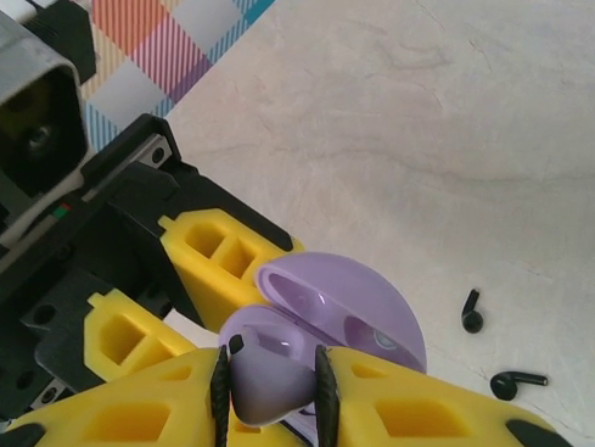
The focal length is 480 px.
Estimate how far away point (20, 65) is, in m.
0.090
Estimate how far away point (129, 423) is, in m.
0.070
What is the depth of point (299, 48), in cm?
60.9
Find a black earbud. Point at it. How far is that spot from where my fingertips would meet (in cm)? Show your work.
Where the fingertips would meet: at (270, 372), depth: about 9.3 cm
Black earbud: at (470, 317), depth: about 33.1 cm
Forward = object depth - fingertip depth = 33.1 - 9.3 = 23.8 cm
Right of the fingertips: about 14.3 cm
Down from the fingertips: about 5.2 cm
Straight-line distance = sqrt(forward^2 + right^2 + down^2) = sqrt(23.8^2 + 14.3^2 + 5.2^2) = 28.2 cm
